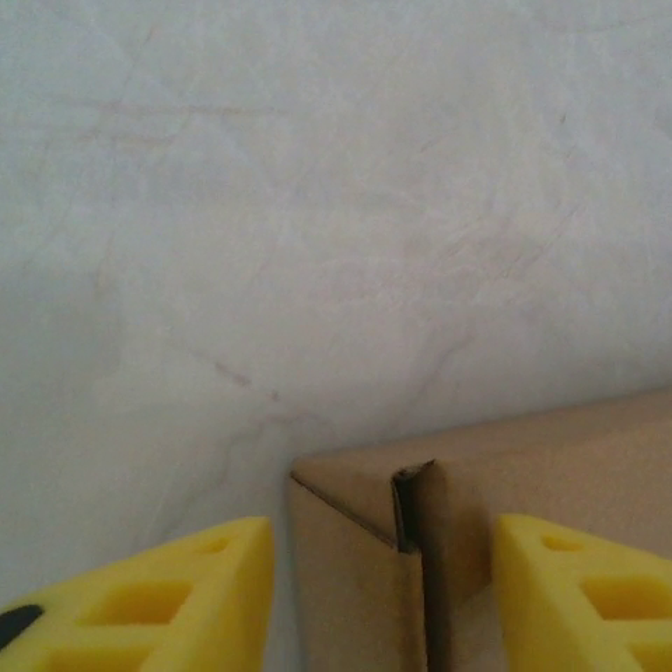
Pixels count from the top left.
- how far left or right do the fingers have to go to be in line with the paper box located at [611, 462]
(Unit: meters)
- Right by 0.047 m
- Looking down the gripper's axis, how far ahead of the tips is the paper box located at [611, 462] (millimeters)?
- ~21 mm
